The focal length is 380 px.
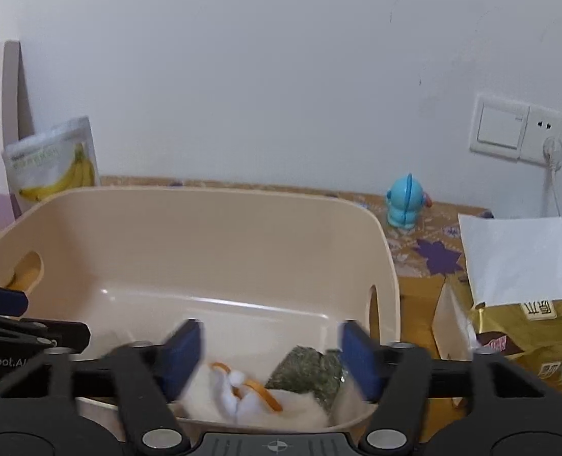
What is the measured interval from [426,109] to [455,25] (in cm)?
13.0

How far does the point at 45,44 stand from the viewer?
0.518 m

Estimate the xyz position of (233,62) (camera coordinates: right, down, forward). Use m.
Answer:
(-0.067, -0.236, 0.502)

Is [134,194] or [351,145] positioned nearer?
[134,194]

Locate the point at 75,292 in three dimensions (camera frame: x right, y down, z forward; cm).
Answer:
(-20.4, 6.3, 33.6)

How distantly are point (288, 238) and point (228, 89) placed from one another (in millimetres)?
311

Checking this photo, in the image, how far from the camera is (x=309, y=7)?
1.462 ft

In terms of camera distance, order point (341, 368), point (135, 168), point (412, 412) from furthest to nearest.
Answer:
1. point (135, 168)
2. point (341, 368)
3. point (412, 412)

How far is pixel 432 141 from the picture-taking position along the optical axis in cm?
50.8

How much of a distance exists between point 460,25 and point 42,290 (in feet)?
1.886

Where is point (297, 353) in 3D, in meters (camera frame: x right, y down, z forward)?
(0.012, 0.089, 0.259)

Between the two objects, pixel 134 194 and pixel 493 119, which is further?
pixel 493 119

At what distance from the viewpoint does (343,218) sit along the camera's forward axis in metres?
0.289

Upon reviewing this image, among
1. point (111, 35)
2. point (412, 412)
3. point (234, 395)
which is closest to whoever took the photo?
point (412, 412)

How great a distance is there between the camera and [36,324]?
0.147m

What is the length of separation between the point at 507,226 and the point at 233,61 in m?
0.411

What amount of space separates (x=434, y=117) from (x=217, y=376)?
443 millimetres

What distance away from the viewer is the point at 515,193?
516mm

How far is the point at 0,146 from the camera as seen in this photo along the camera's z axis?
1.767 feet

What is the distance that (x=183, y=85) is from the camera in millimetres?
530

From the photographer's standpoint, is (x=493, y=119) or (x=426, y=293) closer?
(x=426, y=293)

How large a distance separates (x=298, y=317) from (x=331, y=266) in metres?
0.057

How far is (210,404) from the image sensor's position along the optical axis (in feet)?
0.710
